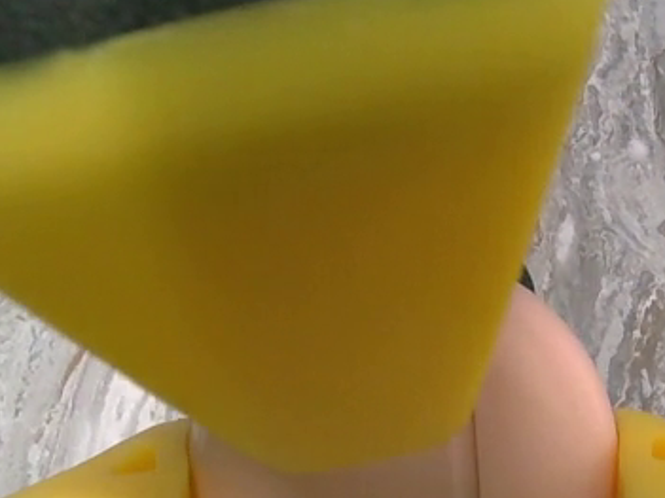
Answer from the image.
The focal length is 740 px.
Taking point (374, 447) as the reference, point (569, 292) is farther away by 0.351m.
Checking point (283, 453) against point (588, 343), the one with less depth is point (283, 453).
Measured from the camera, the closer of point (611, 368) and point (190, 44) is point (190, 44).
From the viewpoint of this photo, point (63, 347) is 0.282m away.
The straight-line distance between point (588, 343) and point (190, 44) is 0.408m.
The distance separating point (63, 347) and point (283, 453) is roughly 0.236m.
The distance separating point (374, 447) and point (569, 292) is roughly 0.375m.
